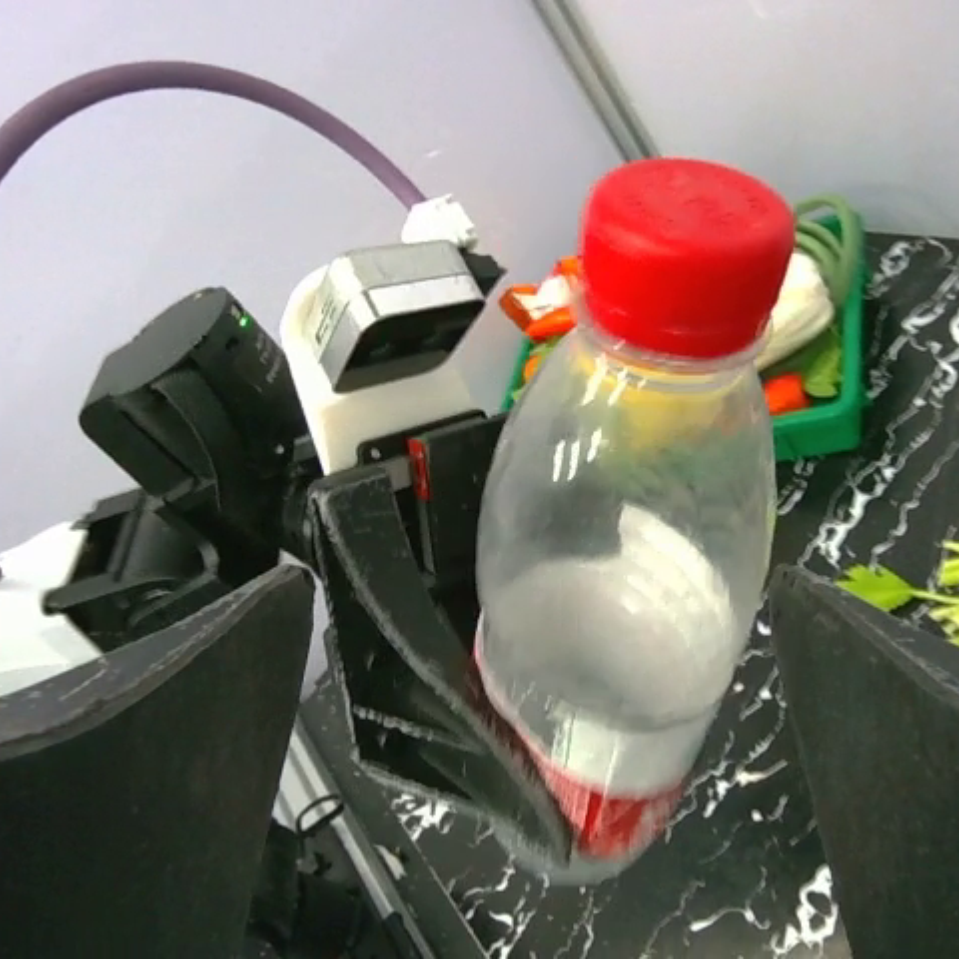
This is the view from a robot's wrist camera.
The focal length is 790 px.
Compute the distance between the fingertips and the red cap at (686, 238). Measure in cm. Answer: The fingertips are 7.1 cm from the red cap at (686, 238).
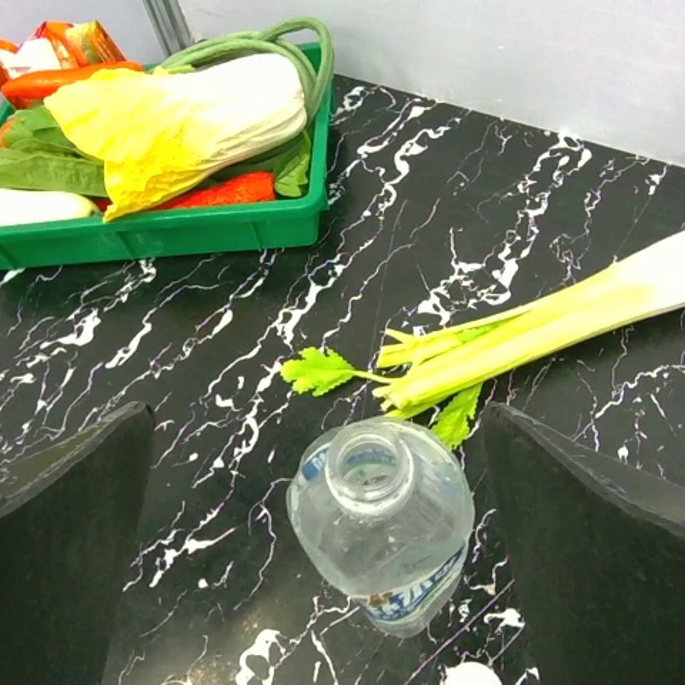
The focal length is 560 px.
Compute the distance between the fingertips and the bottle at (380, 503). Measure in cm. Answer: The fingertips are 5.6 cm from the bottle at (380, 503).
